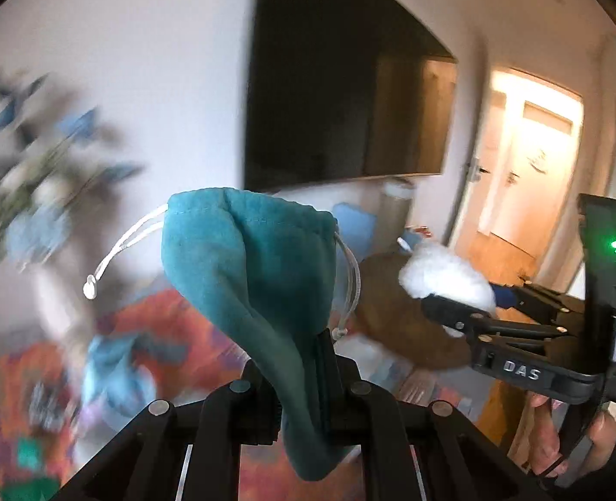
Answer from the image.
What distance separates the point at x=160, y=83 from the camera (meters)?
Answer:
It's about 0.327m away.
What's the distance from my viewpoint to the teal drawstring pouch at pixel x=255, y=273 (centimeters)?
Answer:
It's roughly 9.2cm from the lens.
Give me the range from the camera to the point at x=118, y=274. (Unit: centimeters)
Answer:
I'd say 41.3cm.
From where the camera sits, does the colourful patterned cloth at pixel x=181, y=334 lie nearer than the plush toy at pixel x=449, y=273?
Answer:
no
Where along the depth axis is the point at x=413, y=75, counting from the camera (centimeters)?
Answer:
Somewhere near 62.2cm.
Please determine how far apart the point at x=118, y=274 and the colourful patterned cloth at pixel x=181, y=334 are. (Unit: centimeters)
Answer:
Best guess: 20.3cm.
